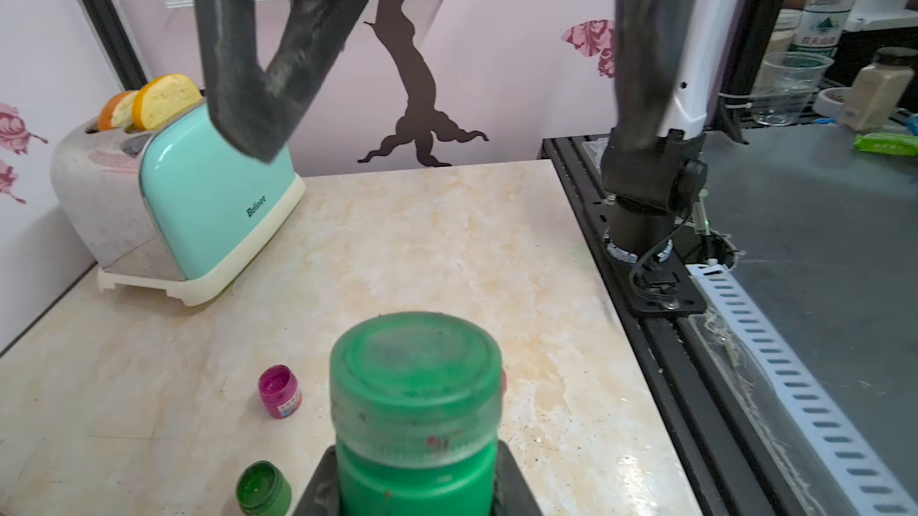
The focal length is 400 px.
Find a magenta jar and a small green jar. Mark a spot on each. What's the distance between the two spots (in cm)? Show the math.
Magenta jar: pixel (278, 392), depth ≈ 35.2 cm
Small green jar: pixel (264, 494), depth ≈ 29.3 cm
Gap in the image plane ≈ 5.0 cm
Depth gap = 35.2 - 29.3 = 5.9 cm
Distance = sqrt(gap in the image plane^2 + depth gap^2) = sqrt(5.0^2 + 5.9^2) = 7.7 cm
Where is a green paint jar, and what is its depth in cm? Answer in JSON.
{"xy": [413, 506], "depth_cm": 7.0}
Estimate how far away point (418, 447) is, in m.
0.07
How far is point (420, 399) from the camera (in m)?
0.07
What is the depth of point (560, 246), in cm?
51.2
